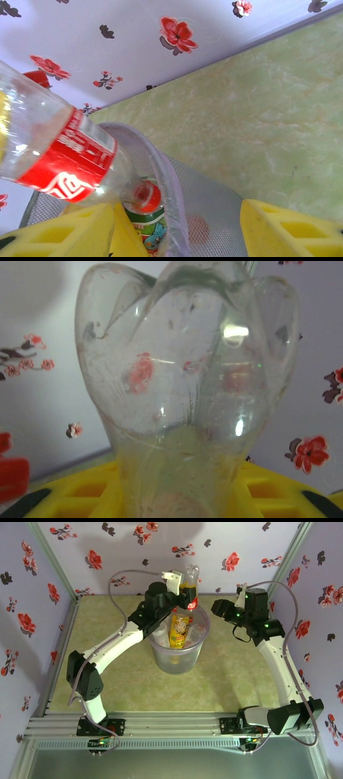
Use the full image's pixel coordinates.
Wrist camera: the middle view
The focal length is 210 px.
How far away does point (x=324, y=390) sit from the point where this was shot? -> Around 50.7 centimeters.
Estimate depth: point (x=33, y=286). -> Around 31.5 centimeters.
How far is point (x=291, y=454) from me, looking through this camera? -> Around 58.8 centimeters.
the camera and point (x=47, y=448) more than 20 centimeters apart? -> Yes.
